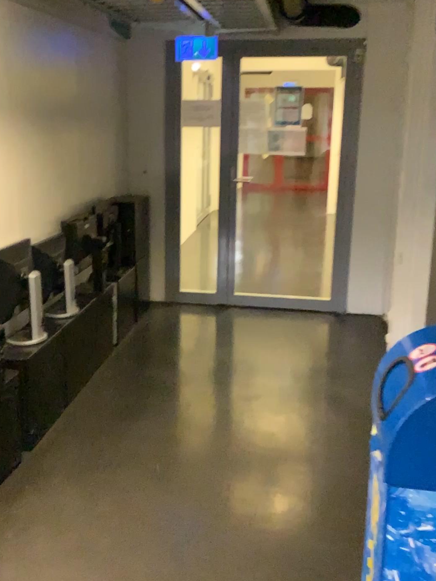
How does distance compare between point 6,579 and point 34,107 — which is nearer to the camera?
point 6,579

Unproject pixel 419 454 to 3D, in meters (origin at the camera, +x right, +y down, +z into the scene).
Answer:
(0.40, 0.32, 1.36)

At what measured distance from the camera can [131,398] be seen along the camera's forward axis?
12.3 ft

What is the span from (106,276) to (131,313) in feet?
1.87

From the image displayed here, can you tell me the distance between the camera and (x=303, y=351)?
4.52m

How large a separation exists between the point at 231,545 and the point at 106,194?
2942 mm

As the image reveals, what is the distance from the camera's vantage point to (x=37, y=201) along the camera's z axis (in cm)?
357

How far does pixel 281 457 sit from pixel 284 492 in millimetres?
281

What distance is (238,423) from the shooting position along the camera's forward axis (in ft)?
11.5

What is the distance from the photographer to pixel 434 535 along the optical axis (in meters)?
1.41

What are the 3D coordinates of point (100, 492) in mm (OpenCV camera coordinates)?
(-495, 845, 2840)

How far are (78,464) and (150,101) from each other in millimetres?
2819

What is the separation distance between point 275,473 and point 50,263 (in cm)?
159

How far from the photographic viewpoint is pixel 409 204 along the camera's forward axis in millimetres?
3782

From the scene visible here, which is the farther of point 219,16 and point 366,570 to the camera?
point 219,16

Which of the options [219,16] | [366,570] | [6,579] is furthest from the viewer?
[219,16]

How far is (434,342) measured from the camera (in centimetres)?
154

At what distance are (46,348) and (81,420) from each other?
41cm

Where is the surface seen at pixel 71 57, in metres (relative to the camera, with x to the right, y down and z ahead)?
(-0.88, -1.41, 3.94)

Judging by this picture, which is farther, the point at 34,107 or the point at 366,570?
the point at 34,107

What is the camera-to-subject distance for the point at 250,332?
193 inches

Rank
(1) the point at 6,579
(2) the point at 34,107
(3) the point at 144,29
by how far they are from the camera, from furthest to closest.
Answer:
(3) the point at 144,29 → (2) the point at 34,107 → (1) the point at 6,579

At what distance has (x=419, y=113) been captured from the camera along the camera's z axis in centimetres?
364
